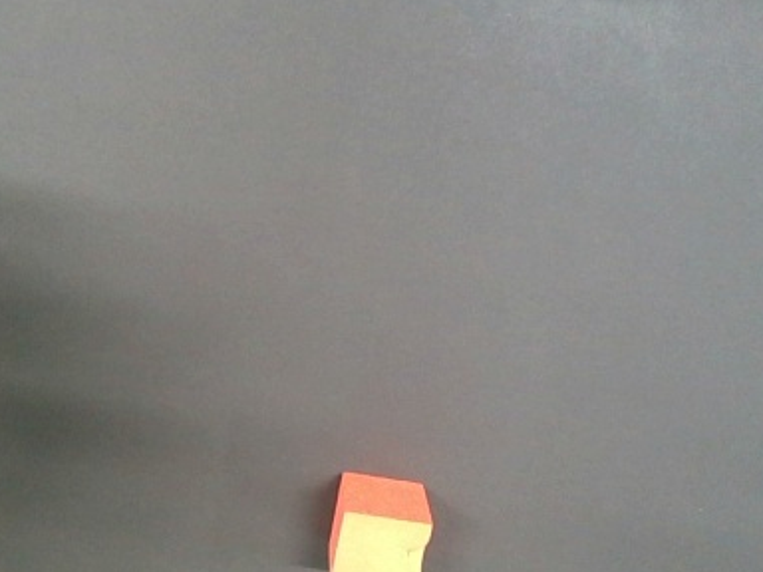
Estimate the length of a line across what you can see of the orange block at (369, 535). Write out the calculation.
Actual size ≈ 6.4 cm
Opposite edges: (332, 529), (426, 544)
Size in pixels = √((426 - 332)² + (544 - 529)²) = 95 px
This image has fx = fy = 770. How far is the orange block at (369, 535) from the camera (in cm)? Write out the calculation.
Distance = focal length × actual size / size in pixels = 770 × 6.4 / 95 = 51.9 cm
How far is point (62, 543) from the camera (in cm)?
60.0
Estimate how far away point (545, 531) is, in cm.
57.6
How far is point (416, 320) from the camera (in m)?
0.534
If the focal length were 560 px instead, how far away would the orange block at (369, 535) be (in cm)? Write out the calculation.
Distance = focal length × actual size / size in pixels = 560 × 6.4 / 95 = 37.7 cm
